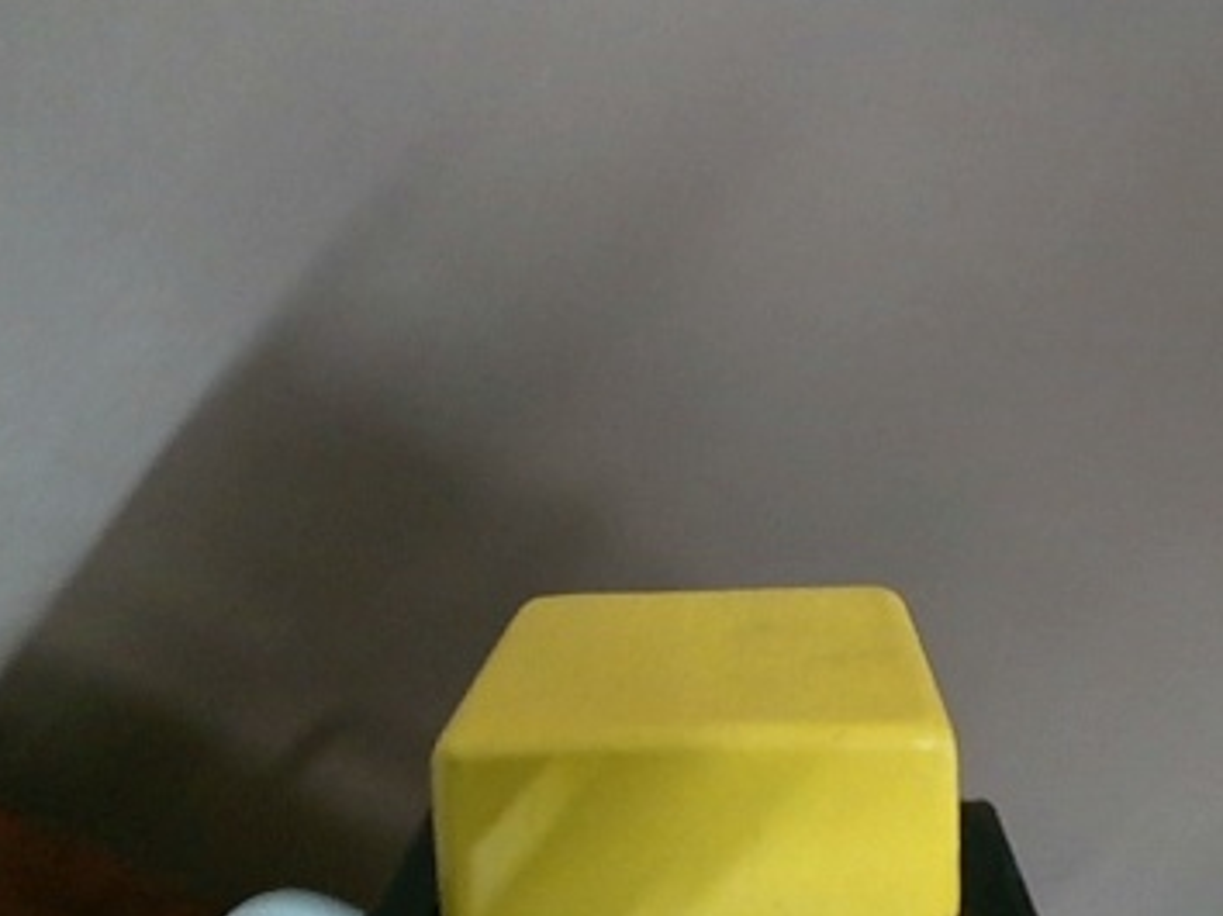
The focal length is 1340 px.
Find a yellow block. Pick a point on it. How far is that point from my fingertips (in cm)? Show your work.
Where the fingertips would meet: at (715, 862), depth ≈ 16.4 cm
Yellow block: at (692, 786), depth ≈ 12.6 cm
Ahead = object depth − fingertip depth = 12.6 − 16.4 = -3.8 cm
Right of the fingertips ≈ 0.0 cm
Down from the fingertips ≈ -2.1 cm
Straight-line distance = √(ahead² + right² + down²) = √((-3.8)² + 0.0² + (-2.1)²) = 4.3 cm
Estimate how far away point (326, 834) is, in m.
0.44
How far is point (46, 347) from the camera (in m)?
0.37
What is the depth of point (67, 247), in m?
0.36
